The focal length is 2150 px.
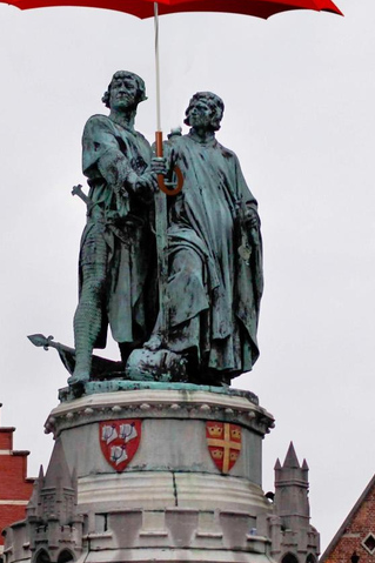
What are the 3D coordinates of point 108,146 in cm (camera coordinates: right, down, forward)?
(-98, -169, 2686)

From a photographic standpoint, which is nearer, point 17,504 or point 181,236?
point 181,236

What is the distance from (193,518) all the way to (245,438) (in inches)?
65.4

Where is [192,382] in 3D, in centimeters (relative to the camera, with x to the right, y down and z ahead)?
(6, 125, 2654)

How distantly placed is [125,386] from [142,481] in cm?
128

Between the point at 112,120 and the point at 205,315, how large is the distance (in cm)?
287

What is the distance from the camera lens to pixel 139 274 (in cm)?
2694

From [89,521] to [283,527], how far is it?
2.33m

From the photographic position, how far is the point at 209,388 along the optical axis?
26.0 metres

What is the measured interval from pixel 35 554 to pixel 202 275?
4118 mm

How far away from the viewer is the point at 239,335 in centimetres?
2704

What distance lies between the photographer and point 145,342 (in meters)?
26.7

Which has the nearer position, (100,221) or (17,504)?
(100,221)

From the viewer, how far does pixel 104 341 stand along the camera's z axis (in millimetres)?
27101

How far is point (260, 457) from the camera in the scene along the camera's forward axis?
26.6 m

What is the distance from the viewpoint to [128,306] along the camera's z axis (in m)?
26.8

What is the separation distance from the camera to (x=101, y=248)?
26.8 meters

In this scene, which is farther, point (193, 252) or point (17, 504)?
point (17, 504)

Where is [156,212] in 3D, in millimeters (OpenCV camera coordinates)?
(-379, -859, 26624)

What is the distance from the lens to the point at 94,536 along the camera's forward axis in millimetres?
24831

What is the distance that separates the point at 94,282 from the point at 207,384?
6.21 feet
